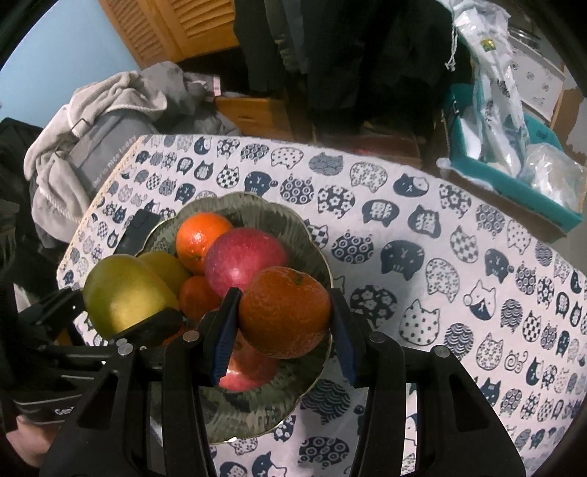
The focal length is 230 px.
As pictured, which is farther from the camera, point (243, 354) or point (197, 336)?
point (243, 354)

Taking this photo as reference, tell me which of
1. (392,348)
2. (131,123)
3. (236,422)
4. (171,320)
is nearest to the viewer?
(392,348)

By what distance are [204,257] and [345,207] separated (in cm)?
15.0

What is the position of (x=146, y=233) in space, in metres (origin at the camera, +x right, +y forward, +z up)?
(-0.205, 0.296, 0.006)

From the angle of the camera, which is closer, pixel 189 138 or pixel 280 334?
pixel 280 334

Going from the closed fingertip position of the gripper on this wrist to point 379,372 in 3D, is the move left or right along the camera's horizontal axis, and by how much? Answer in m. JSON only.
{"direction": "right", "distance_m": 0.029}

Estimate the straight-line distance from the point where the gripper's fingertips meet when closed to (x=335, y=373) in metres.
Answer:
0.08

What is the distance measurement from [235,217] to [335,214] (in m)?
0.11

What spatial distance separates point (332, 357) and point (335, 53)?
0.43 metres

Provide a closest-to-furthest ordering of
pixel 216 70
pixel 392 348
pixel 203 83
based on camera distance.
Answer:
pixel 392 348 < pixel 203 83 < pixel 216 70

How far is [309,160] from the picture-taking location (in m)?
0.26

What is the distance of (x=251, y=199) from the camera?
0.24 metres

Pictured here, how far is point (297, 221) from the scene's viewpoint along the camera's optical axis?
191 millimetres

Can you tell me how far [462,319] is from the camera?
0.482 feet

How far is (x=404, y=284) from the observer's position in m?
0.17

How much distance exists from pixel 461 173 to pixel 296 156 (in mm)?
264

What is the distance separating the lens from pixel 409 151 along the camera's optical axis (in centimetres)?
50.7

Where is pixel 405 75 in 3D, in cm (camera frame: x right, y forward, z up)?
(24.1, 31.5, 32.2)

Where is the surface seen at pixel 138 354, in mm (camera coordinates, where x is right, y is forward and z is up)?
(-54, 63, -44)

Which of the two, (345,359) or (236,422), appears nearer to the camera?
(345,359)

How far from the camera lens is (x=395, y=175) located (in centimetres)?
22.1

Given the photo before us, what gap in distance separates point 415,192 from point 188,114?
73.5cm

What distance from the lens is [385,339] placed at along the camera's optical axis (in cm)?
7.3

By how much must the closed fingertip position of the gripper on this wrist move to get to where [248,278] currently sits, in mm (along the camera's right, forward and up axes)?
(-28, 39, 6)

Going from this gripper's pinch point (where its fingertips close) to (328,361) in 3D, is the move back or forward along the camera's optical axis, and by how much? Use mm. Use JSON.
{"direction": "forward", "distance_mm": 30}

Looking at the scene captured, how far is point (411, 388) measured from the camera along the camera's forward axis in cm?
13.2

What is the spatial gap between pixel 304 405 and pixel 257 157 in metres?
0.28
